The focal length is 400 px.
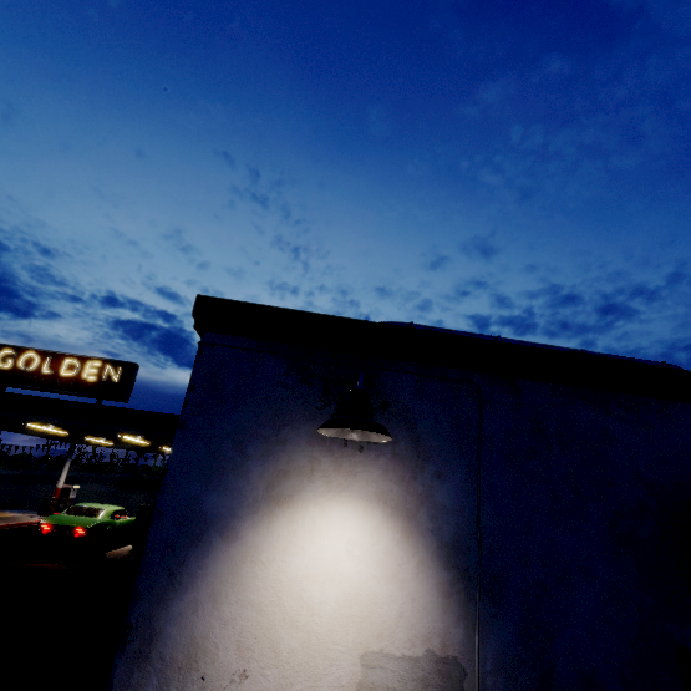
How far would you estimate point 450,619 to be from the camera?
256cm

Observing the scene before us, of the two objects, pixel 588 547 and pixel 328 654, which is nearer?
pixel 328 654

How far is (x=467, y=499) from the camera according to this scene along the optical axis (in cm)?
283

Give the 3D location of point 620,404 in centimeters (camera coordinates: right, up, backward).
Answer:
(226, -49, -319)

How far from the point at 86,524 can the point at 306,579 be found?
15.3 m

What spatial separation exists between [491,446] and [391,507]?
0.89 metres

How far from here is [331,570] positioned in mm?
2598

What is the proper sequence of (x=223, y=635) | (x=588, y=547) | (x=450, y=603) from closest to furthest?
(x=223, y=635) < (x=450, y=603) < (x=588, y=547)

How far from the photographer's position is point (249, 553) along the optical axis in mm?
2593

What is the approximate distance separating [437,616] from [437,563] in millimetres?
313

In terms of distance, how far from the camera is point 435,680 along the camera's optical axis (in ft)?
8.00

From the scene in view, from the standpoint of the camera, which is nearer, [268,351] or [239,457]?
[239,457]

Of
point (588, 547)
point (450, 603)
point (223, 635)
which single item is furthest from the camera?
point (588, 547)

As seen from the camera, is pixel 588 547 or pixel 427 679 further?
pixel 588 547

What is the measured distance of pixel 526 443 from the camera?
9.86 ft

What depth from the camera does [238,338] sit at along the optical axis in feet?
10.1

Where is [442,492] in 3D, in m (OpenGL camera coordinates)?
(0.70, -1.07, -2.83)

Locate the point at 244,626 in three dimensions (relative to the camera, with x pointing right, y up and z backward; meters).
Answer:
(-0.62, -1.75, -2.45)

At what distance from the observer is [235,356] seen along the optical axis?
9.96 feet

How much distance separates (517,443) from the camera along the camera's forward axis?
9.85ft

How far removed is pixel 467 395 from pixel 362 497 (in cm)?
112

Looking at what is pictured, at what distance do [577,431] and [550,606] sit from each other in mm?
1262

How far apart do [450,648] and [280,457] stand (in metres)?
1.64
